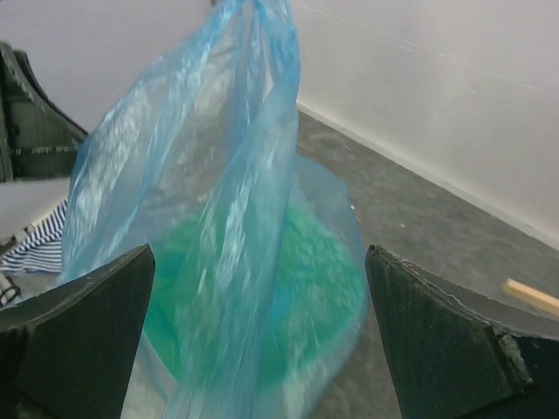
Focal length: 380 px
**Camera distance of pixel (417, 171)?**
The depth is 30.8 inches.

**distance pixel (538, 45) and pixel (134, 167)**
That's roughly 22.1 inches.

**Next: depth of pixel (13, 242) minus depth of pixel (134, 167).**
It's 21.3 inches deeper.

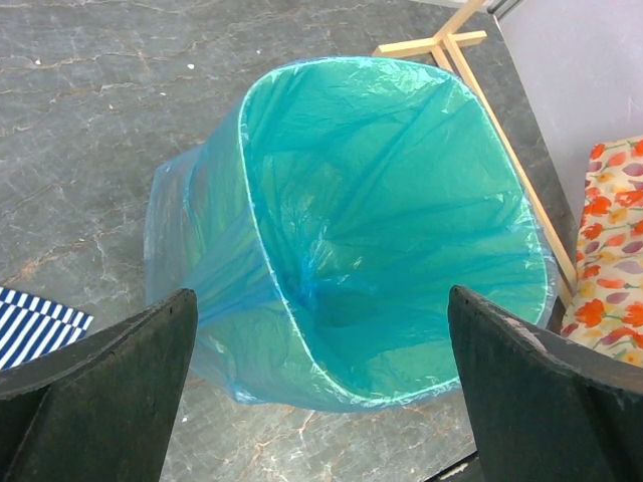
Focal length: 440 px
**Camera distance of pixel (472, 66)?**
The depth is 30.6 inches.

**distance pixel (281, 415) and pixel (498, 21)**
That's roughly 34.3 inches.

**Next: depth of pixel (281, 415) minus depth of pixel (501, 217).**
It's 5.0 inches deeper.

